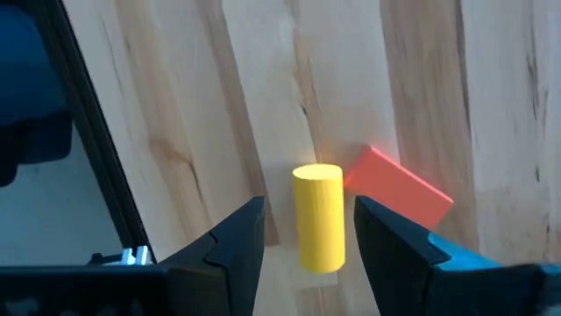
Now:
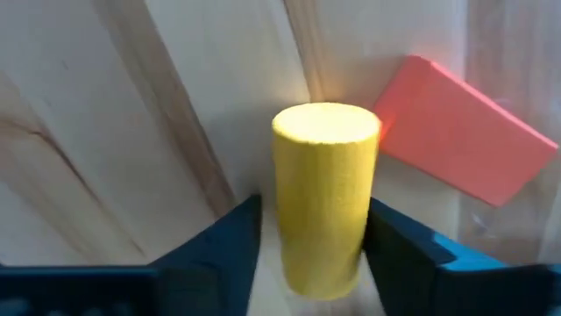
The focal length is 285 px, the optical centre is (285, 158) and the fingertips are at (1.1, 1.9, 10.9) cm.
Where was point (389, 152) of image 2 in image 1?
[354, 191]
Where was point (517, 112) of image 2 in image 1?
[429, 181]
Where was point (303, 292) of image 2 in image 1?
[313, 269]
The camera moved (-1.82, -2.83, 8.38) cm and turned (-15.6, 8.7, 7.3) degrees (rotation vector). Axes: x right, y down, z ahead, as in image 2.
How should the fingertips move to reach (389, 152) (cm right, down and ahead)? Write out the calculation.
In image 1: (354, 191)
Lens distortion: small
Without the rotation = (354, 191) rotated by (15.6, -8.7, -7.3) degrees = (308, 107)
Shift in x = 308 - 389 = -81 px
Pixels from centre = 308 - 285 = 23 px
Depth = (focal length * move right - pixels from centre * move ahead) / shift = (285 * (-1.82) - 23 * 8.38) / (-81) = (-518.7 - 192.74) / (-81) = -711.44 / (-81) = 8.8 cm
Right of the camera = (x - centre x) * depth / focal length = (389 - 285) * 8.8 / 285 = 3.2 cm
Down from the camera = (y - centre y) * depth / focal length = (152 - 158) * 8.8 / 285 = -0.2 cm
From the fingertips = (right, down, depth) - fingertips = (3.2, -0.2, 8.8) - (1.1, 1.9, 10.9) = (2.1, -2.1, -2.1) cm
Would closing now pinch that exact spot? no
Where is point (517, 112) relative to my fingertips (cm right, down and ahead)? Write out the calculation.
In image 1: (429, 181)
Lens distortion: small
Without the rotation = (429, 181) rotated by (15.6, -8.7, -7.3) degrees = (377, 88)
Shift in x = 377 - 517 = -140 px
Pixels from centre = 377 - 285 = 92 px
Depth = (focal length * move right - pixels from centre * move ahead) / shift = (285 * (-1.82) - 92 * 8.38) / (-140) = (-518.7 - 770.96) / (-140) = -1289.66 / (-140) = 9.2 cm
Right of the camera = (x - centre x) * depth / focal length = (517 - 285) * 9.2 / 285 = 7.5 cm
Down from the camera = (y - centre y) * depth / focal length = (112 - 158) * 9.2 / 285 = -1.5 cm
From the fingertips = (right, down, depth) - fingertips = (7.5, -1.5, 9.2) - (1.1, 1.9, 10.9) = (6.4, -3.4, -1.7) cm
Would closing now pinch that exact spot? no
